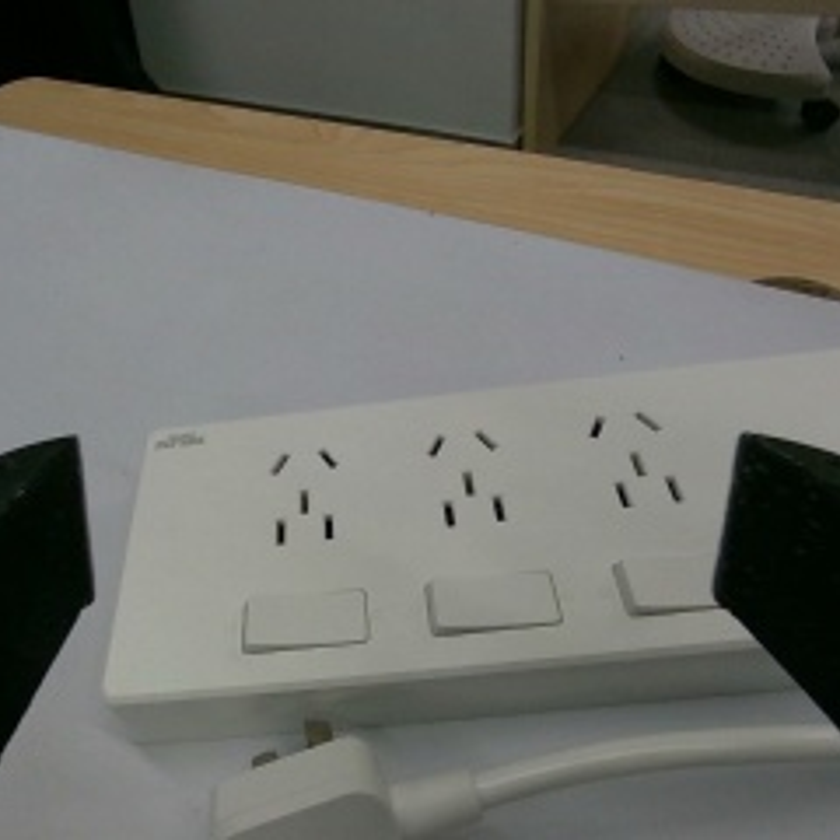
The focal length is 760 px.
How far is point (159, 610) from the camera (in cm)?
18.7
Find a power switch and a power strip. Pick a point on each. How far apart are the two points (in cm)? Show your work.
Power switch: at (498, 603), depth ≈ 17.5 cm
Power strip: at (432, 558), depth ≈ 18.6 cm
Difference in the image plane ≈ 1.6 cm
Depth difference = 18.6 − 17.5 = 1.1 cm
Distance = √(difference in the image plane² + depth difference²) = √(1.6² + 1.1²) = 1.9 cm
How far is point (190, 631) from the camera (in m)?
0.183
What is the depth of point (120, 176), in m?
0.400
